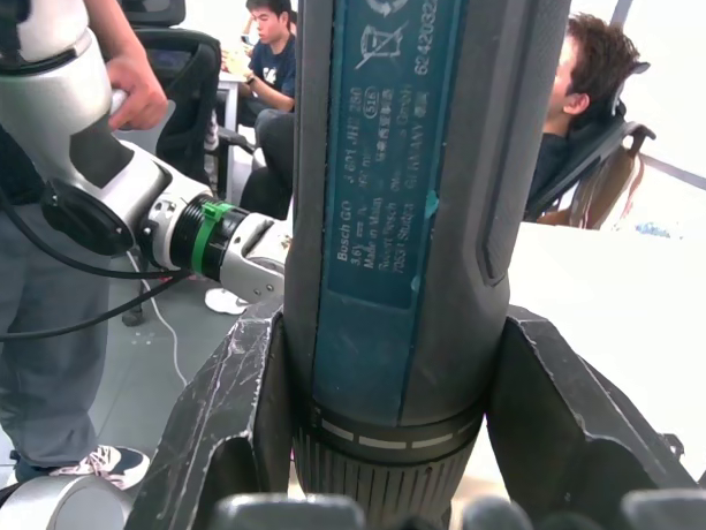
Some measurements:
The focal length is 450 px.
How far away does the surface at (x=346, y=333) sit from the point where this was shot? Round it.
About 7 cm.
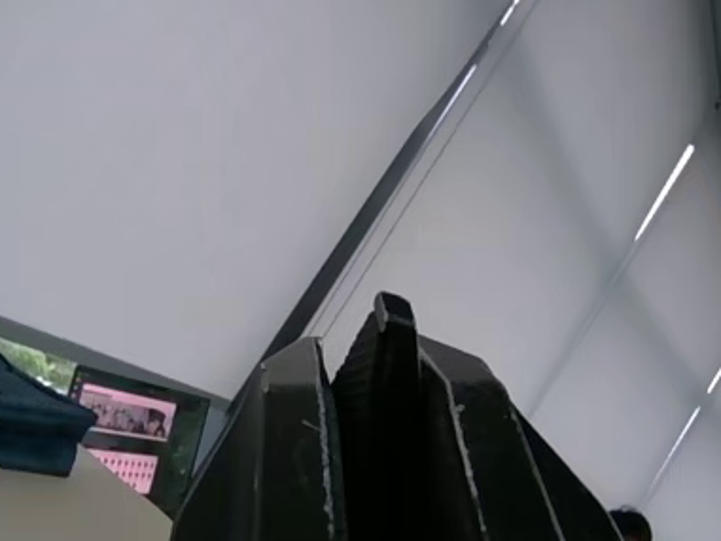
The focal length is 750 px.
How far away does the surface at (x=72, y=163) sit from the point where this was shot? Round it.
About 90 cm.
